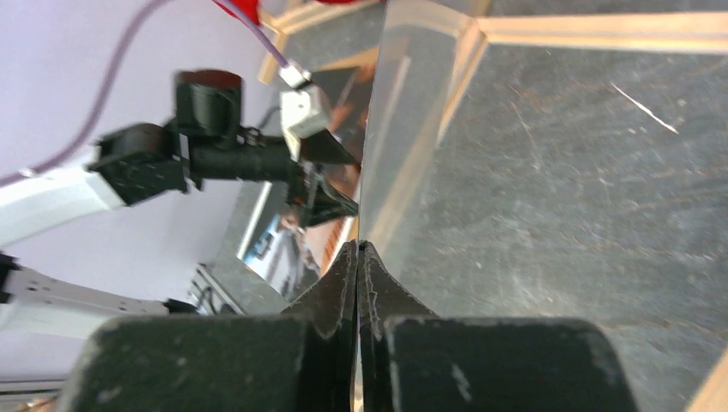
Q: What distance is the spot at pixel <447, 123> from the camera at? Use a full sentence.
A: The camera sees the spot at pixel <447, 123> at a depth of 44.1 cm.
Q: I'd like the distance from the camera to the spot at pixel <240, 38>. Use a full sentence.
A: Seen from the camera, the spot at pixel <240, 38> lies at a depth of 86.2 cm.
Q: between the spot at pixel <325, 251> and the spot at pixel <642, 141> which is further from camera
Use a full sentence.
A: Of the two, the spot at pixel <325, 251> and the spot at pixel <642, 141>, the farther is the spot at pixel <325, 251>.
